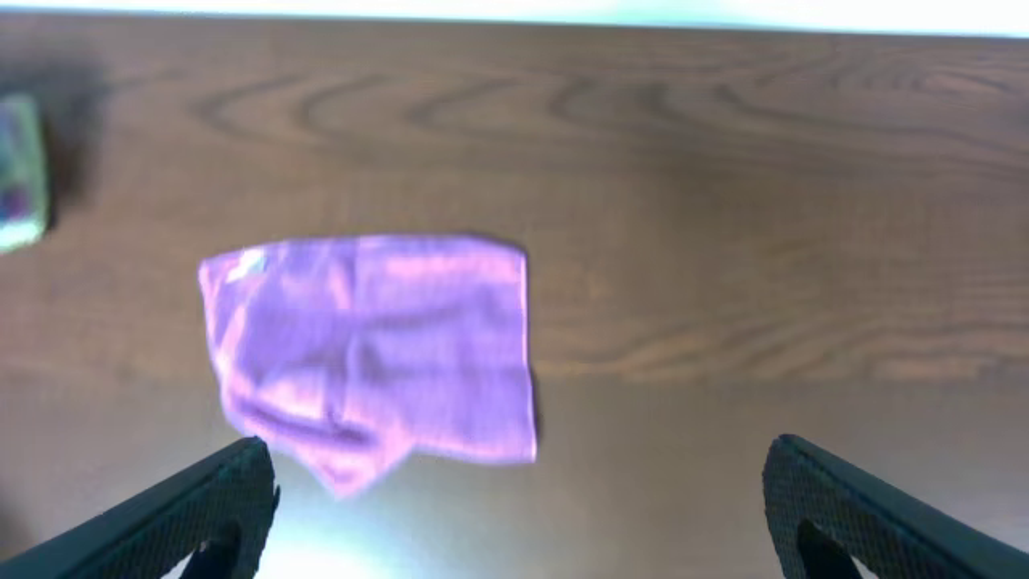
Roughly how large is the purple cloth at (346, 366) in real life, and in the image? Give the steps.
True size ≈ 25.8 cm
Edge pixels: (218, 374), (526, 356)
Size in pixels = √((526 - 218)² + (374 - 356)²) = 309 px
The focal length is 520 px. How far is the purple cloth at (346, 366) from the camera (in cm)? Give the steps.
Depth = focal length · true size / size in pixels = 520 · 25.8 / 309 = 43.4 cm
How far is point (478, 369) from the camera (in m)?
0.43
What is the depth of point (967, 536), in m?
0.06
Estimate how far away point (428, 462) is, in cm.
42.9
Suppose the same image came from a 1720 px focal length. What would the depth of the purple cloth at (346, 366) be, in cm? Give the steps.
Depth = focal length · true size / size in pixels = 1720 · 25.8 / 309 = 143.6 cm
